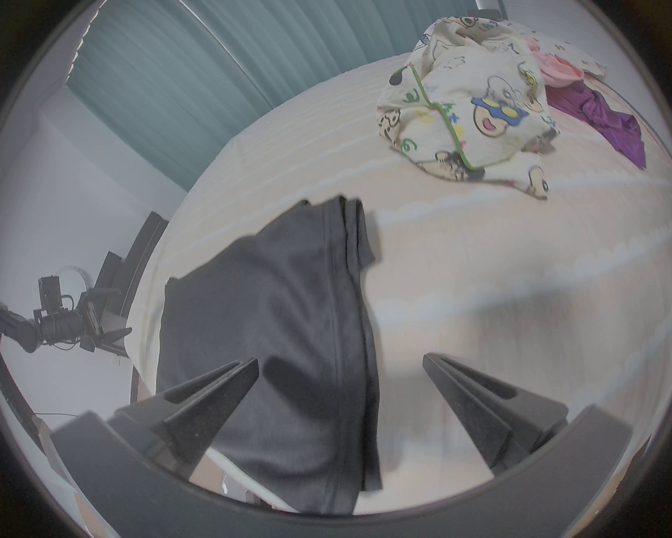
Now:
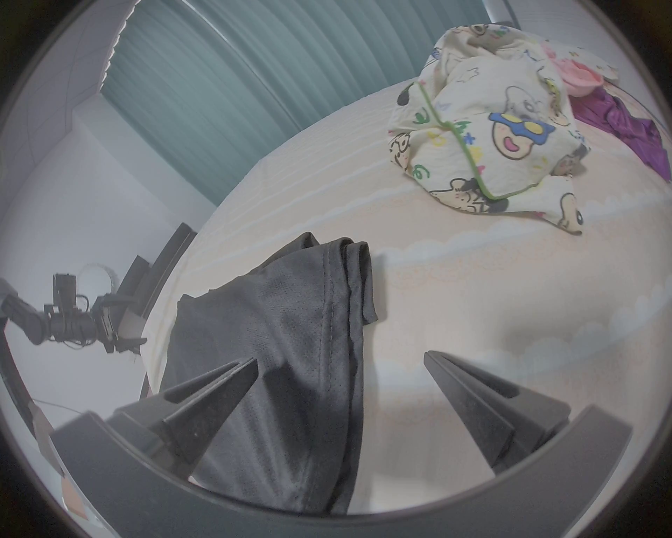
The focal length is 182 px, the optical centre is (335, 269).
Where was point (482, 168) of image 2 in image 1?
[463, 143]
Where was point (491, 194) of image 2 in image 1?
[470, 165]
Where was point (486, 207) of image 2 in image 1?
[466, 176]
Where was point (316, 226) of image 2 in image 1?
[307, 195]
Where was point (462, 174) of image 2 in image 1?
[446, 148]
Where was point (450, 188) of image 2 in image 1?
[435, 159]
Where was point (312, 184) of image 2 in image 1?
[296, 158]
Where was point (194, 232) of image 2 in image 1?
[165, 220]
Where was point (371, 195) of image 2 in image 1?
[361, 166]
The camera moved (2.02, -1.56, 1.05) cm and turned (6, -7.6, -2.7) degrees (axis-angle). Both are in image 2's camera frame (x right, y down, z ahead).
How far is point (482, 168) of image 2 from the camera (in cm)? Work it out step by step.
Same point in image 1: (463, 143)
Lens distortion: too large to triangulate
Estimated depth ≈ 8.3 cm
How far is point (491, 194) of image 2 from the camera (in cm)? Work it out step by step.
Same point in image 1: (470, 165)
Lens distortion: too large to triangulate
Estimated depth ≈ 8.7 cm
